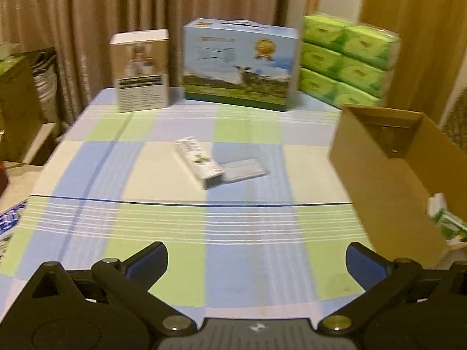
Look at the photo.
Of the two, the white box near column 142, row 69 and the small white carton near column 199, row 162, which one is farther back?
I'd go with the white box.
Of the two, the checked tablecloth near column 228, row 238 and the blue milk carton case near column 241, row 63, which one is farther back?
I'd go with the blue milk carton case.
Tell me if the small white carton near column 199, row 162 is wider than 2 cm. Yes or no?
Yes.
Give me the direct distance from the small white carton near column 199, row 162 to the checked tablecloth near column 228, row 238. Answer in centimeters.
Around 15.1 cm, point to point.
